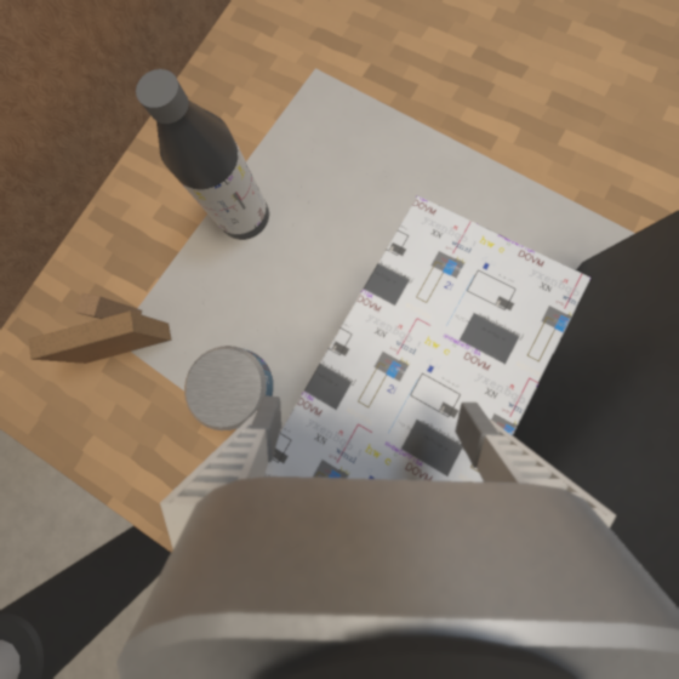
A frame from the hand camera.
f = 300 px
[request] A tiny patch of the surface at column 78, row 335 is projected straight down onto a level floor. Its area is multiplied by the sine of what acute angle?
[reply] 90 degrees.
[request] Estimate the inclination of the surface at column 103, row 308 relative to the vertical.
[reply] 1 degree.
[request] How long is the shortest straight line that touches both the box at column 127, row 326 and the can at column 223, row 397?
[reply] 0.052 m.
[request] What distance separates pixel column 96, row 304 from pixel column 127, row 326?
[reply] 0.042 m.
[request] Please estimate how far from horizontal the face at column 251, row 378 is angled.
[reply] 0 degrees.
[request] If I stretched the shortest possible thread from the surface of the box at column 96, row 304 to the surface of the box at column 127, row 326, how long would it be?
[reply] 0.005 m.
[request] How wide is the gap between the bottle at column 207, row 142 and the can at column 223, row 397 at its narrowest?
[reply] 0.131 m.
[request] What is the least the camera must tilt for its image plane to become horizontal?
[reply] 9 degrees.
